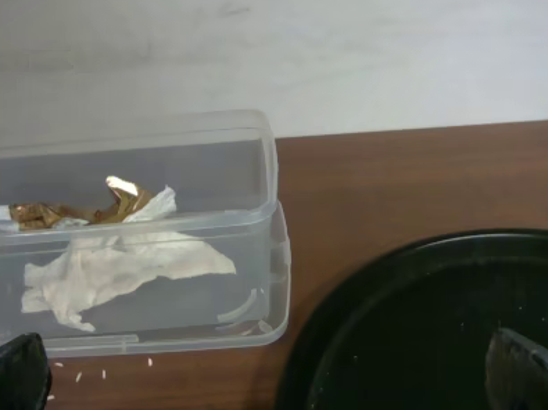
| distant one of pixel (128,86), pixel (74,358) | pixel (128,86) |
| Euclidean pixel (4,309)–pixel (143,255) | 12 cm |
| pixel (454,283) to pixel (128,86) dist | 46 cm |
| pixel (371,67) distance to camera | 58 cm |
